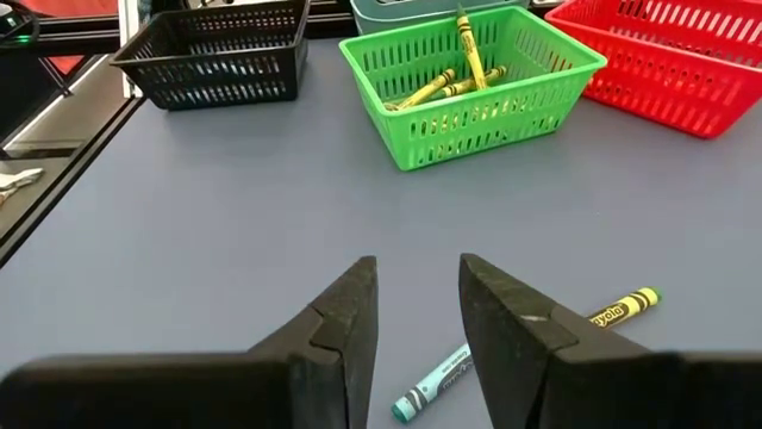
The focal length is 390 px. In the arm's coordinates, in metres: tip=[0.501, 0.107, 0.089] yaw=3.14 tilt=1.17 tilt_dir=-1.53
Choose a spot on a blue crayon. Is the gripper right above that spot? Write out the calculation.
Blue crayon: pixel (435, 384)
Spot straight below the gripper: (422, 394)
Gap right in the image ≈ 0.006 m
Gap up in the image ≈ 0.004 m
Image right, in the arm's axes = (cos(yaw), sin(yaw)) = (cos(3.14), sin(3.14)) = (-1.000, 0.002)
Image up, in the arm's axes = (-sin(yaw), cos(yaw)) = (-0.002, -1.000)
Move = gap right × image right + gap up × image up = 0.006 × (-1.000, 0.002) + 0.004 × (-0.002, -1.000) = (-0.006, -0.004) m
Goal = tip + move = (0.501, 0.107) + (-0.006, -0.004) = (0.495, 0.103) m
Length of the move = √((-0.006)² + (-0.004)²) = 0.007 m
Lined up (within 0.02 m)? 0.007 < 0.02, so yes
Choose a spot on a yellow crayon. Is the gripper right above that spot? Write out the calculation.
Yellow crayon: pixel (619, 311)
Spot straight below the gripper: (422, 394)
Gap right in the image ≈ 0.095 m
Gap up in the image ≈ 0.033 m
Image right, in the arm's axes = (cos(yaw), sin(yaw)) = (cos(3.14), sin(3.14)) = (-1.000, 0.002)
Image up, in the arm's axes = (-sin(yaw), cos(yaw)) = (-0.002, -1.000)
Move = gap right × image right + gap up × image up = 0.095 × (-1.000, 0.002) + 0.033 × (-0.002, -1.000) = (-0.095, -0.033) m
Goal = tip + move = (0.501, 0.107) + (-0.095, -0.033) = (0.406, 0.074) m
Length of the move = √((-0.095)² + (-0.033)²) = 0.101 m
Lined up (within 0.02 m)? 0.101 ≥ 0.02, so no
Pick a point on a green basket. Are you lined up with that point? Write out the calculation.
Green basket: pixel (478, 72)
Spot straight below the gripper: (422, 394)
Gap right in the image ≈ 0.060 m
Gap up in the image ≈ 0.224 m
Image right, in the arm's axes = (cos(yaw), sin(yaw)) = (cos(3.14), sin(3.14)) = (-1.000, 0.002)
Image up, in the arm's axes = (-sin(yaw), cos(yaw)) = (-0.002, -1.000)
Move = gap right × image right + gap up × image up = 0.060 × (-1.000, 0.002) + 0.224 × (-0.002, -1.000) = (-0.060, -0.224) m
Goal = tip + move = (0.501, 0.107) + (-0.060, -0.224) = (0.441, -0.117) m
Length of the move = √((-0.060)² + (-0.224)²) = 0.232 m
Lined up (within 0.02 m)? 0.232 ≥ 0.02, so no
